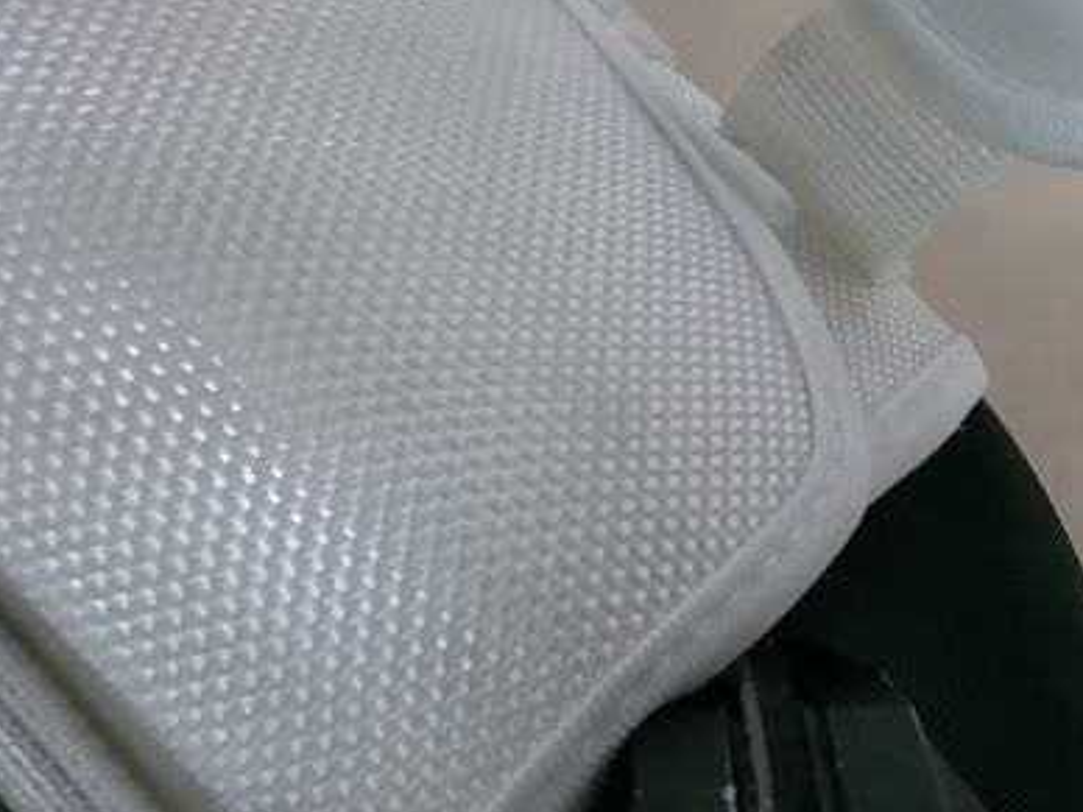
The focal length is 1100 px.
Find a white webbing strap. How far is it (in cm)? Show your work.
Position in the image: (875, 168)
Opposite edges: (767, 57), (940, 219)
Span in pixels = sqrt((940 - 767)^2 + (219 - 57)^2) = 237 px
Actual span ≈ 2.3 cm
Distance = focal length * actual span / span in pixels = 1100 * 2.3 / 237 = 10.7 cm
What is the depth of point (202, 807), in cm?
6.8
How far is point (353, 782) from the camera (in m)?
0.068
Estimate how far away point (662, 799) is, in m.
0.065
